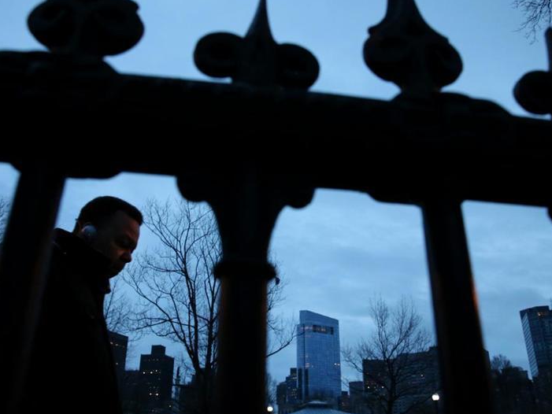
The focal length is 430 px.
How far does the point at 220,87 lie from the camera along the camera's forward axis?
5.41 feet

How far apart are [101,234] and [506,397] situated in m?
57.4

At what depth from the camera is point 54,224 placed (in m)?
1.55

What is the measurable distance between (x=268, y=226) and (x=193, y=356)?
15.8 meters

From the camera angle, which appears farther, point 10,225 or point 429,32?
point 429,32

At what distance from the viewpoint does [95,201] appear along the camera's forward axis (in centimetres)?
263

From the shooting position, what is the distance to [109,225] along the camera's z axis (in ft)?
8.32

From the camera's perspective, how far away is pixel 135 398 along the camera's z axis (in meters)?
59.5

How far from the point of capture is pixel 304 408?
109 ft

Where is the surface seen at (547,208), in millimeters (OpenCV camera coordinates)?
(1168, 10, 1863)

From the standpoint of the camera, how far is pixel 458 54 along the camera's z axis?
199cm

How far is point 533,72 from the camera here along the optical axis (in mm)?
2008

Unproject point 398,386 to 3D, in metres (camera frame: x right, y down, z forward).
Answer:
(14.27, 20.85, 49.41)

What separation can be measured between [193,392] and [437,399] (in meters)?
15.8

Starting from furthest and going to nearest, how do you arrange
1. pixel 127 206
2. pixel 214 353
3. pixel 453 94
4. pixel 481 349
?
pixel 214 353
pixel 127 206
pixel 453 94
pixel 481 349

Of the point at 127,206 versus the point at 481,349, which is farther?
the point at 127,206

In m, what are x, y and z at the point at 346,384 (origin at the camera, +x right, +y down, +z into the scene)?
(6.18, 15.52, 37.08)

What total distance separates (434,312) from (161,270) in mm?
16455

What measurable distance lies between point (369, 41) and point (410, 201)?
76cm

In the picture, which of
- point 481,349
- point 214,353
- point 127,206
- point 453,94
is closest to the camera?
point 481,349

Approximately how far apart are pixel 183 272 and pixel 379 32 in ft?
51.6

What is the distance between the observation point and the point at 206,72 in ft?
6.08
